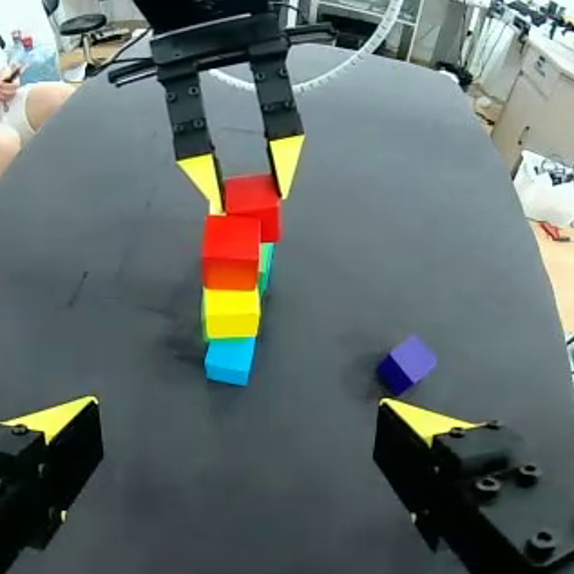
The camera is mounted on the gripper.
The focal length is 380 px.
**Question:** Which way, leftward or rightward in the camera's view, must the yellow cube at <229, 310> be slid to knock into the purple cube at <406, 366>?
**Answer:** Rightward.

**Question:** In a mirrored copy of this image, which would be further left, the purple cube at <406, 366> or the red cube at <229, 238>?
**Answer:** The purple cube.

